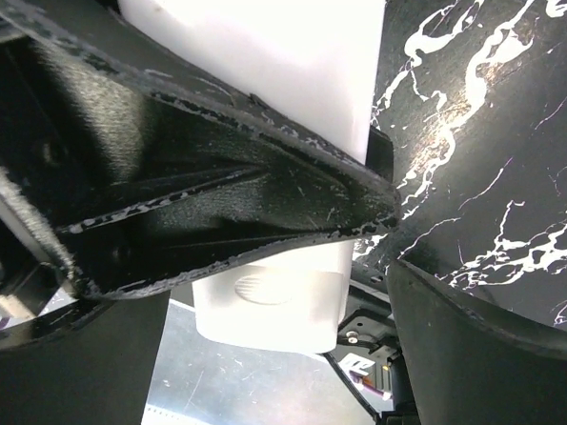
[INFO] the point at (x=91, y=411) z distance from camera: 8.5 cm.
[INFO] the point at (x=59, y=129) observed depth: 8.3 cm.
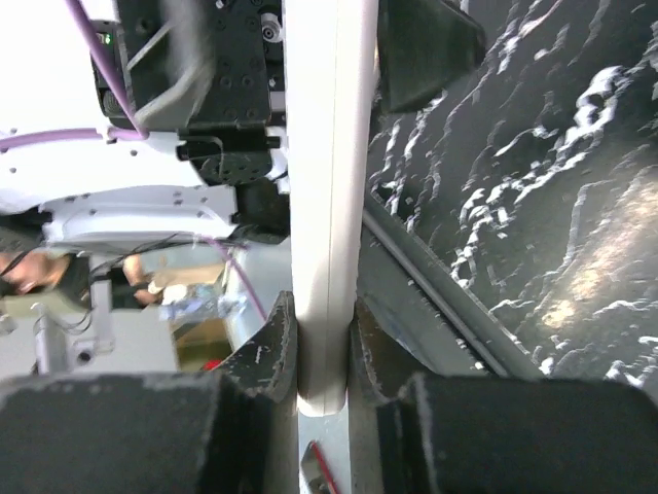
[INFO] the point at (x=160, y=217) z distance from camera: 44.5 cm.
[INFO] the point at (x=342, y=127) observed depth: 8.4 cm.
